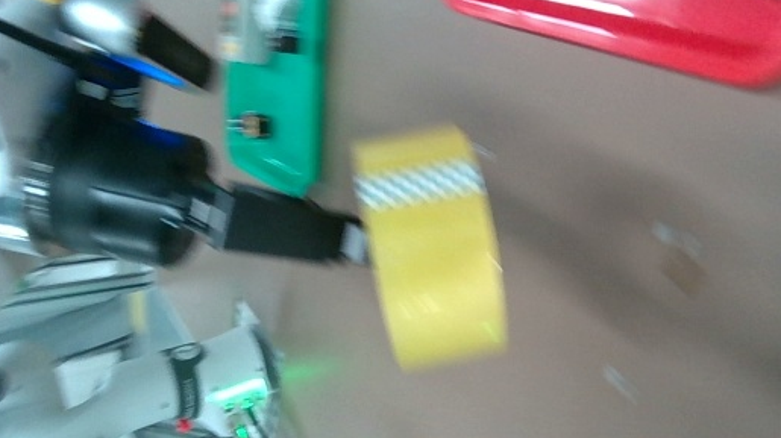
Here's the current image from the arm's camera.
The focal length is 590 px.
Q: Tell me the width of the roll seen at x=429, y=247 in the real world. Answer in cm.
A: 5.6 cm
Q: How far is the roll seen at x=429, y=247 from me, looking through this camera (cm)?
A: Roughly 26.3 cm from the viewpoint.
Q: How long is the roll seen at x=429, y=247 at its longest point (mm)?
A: It's 114 mm long.
